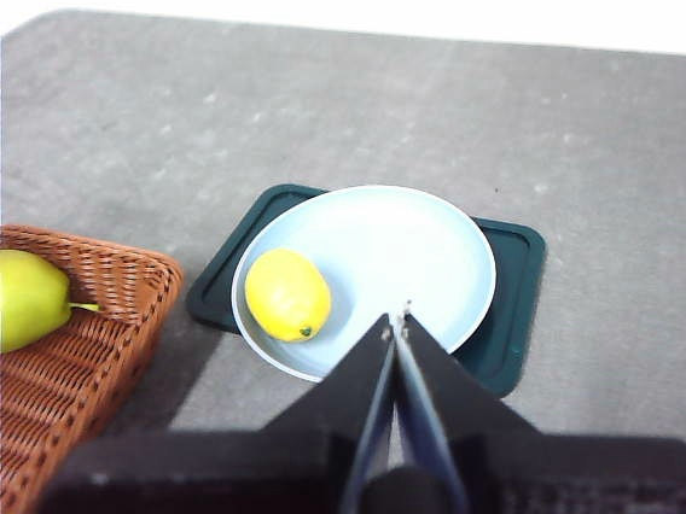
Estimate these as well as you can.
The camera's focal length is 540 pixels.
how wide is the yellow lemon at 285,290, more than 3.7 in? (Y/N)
N
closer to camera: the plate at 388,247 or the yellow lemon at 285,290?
The yellow lemon is the nearer one.
